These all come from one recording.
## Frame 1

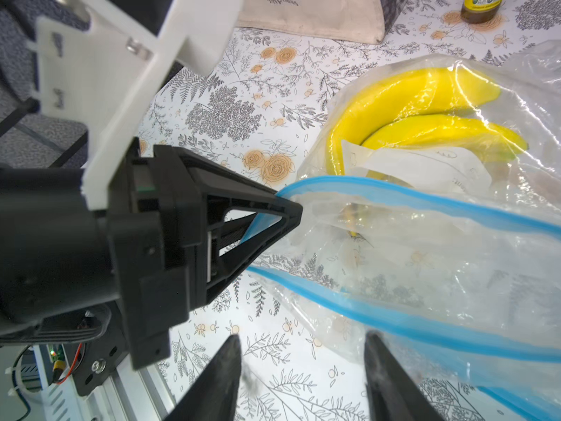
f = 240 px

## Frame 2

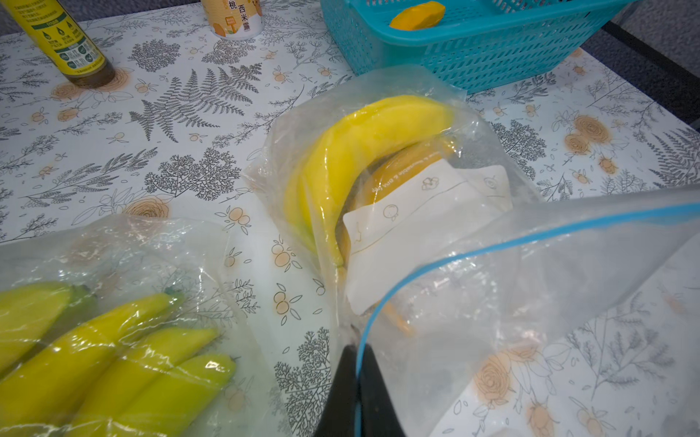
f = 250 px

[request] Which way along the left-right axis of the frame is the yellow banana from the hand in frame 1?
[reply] Right.
